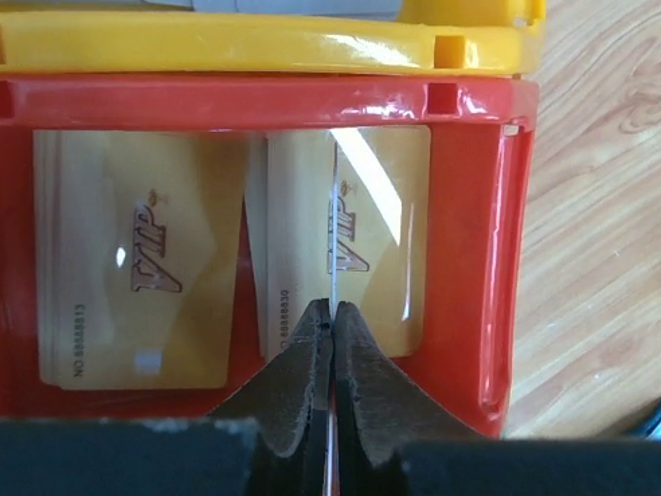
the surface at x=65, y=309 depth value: 0.182 m
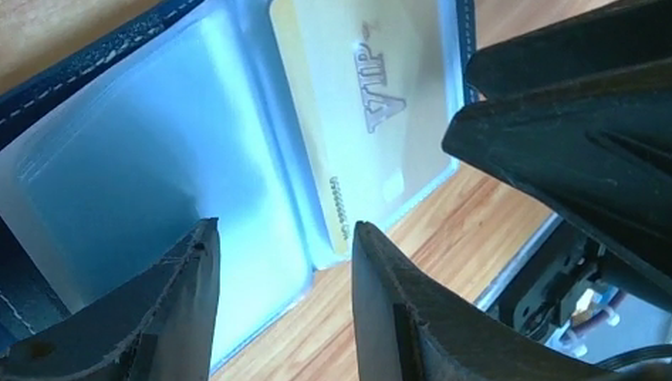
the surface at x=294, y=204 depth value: 0.169 m
